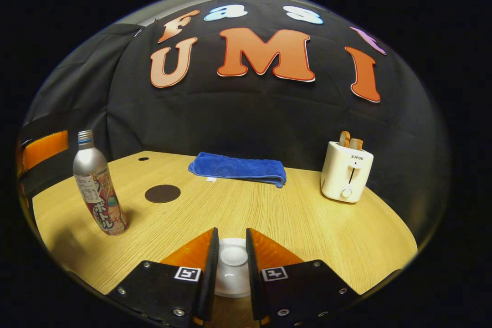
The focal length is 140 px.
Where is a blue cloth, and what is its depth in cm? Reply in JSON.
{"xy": [214, 165], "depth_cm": 50.3}
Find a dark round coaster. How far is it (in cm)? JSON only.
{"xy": [161, 194], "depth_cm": 34.1}
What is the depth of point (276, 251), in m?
0.097
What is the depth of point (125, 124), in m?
0.588
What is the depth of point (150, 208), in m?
0.280
